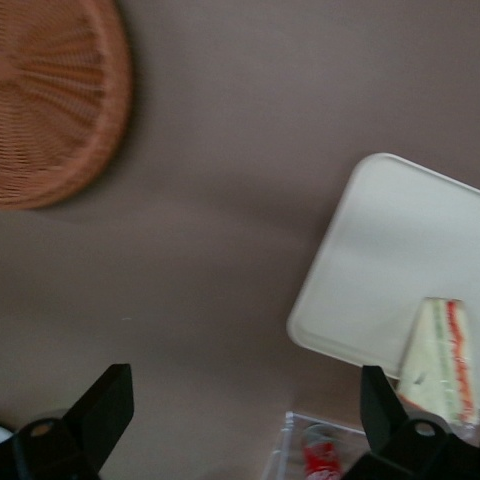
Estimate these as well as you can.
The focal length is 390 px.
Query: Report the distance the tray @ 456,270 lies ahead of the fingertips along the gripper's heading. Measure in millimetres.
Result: 309 mm
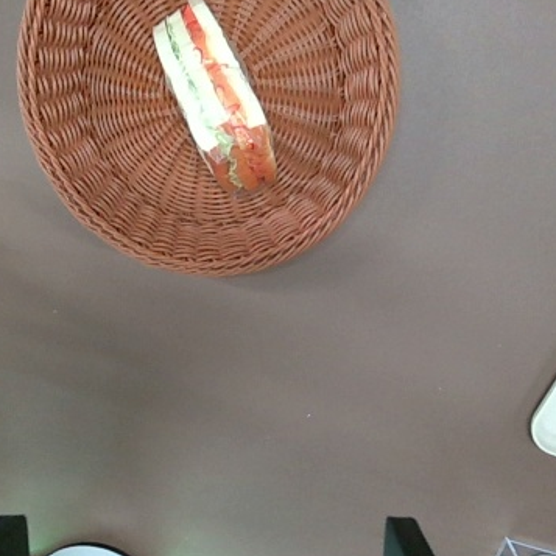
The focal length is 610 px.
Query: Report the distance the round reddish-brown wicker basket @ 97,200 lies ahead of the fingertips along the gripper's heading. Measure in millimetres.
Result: 371 mm
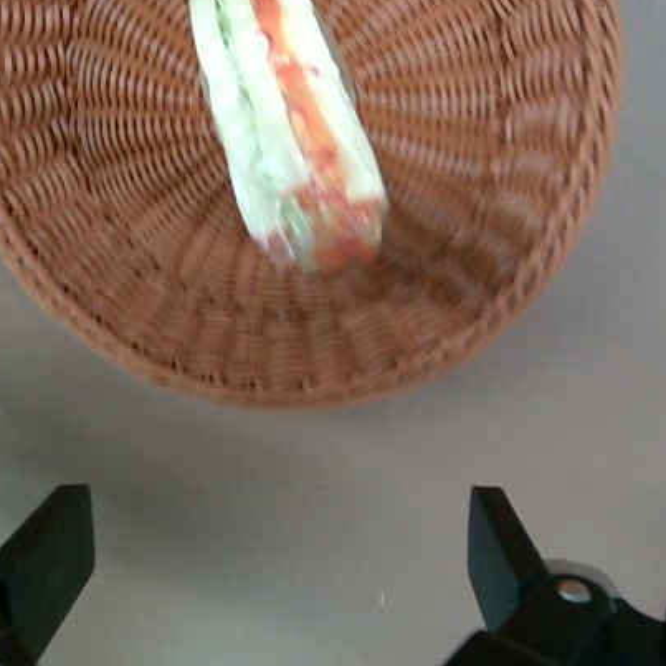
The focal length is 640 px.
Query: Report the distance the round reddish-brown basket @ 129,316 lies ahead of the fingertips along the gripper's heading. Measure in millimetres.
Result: 165 mm
